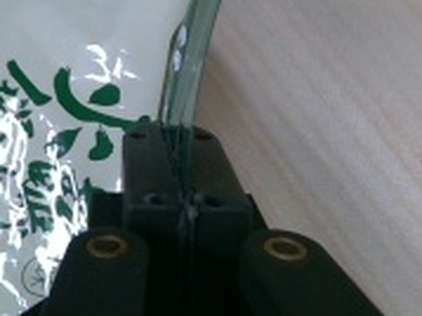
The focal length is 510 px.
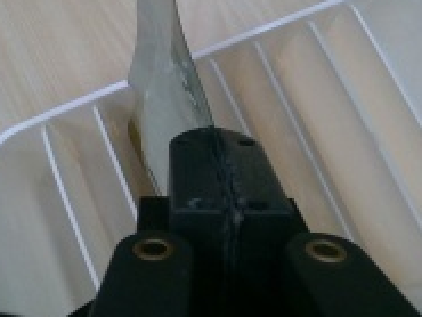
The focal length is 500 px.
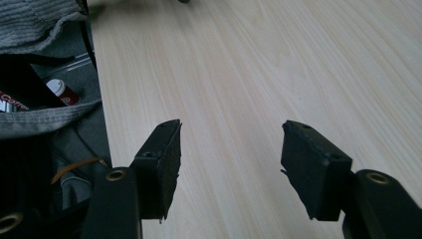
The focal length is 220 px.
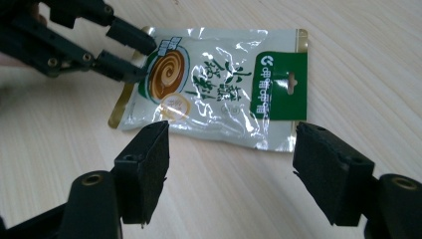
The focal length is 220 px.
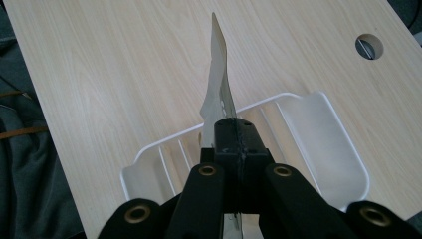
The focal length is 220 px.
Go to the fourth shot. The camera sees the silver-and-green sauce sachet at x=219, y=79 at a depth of 21.5cm.
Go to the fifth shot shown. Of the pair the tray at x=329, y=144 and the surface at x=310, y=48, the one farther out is the surface at x=310, y=48.
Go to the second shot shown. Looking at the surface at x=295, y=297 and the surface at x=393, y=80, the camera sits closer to the surface at x=295, y=297.
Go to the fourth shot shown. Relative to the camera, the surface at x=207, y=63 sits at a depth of 22.1cm.
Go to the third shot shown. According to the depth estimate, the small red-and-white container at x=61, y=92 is 99.2cm from the camera.
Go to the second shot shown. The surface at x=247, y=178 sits 9.1cm from the camera.
